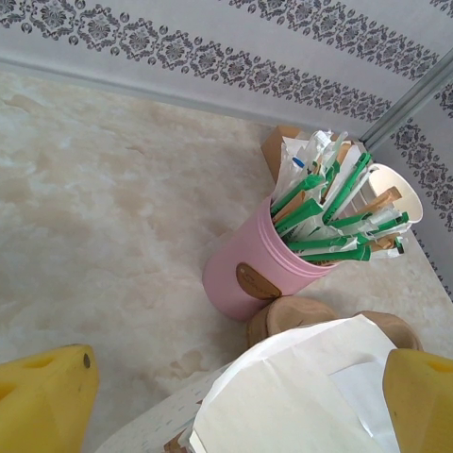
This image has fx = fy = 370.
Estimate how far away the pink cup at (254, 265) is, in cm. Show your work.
Real size ≈ 8.5 cm
Edge pixels: (230, 240), (283, 295)
Size in the image = √((283 - 230)² + (295 - 240)²) = 76 px
Distance = focal length · real size / size in the image = 370 · 8.5 / 76 = 41.4 cm
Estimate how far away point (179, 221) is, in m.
0.510
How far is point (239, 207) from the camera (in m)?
0.583
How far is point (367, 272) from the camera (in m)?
0.656
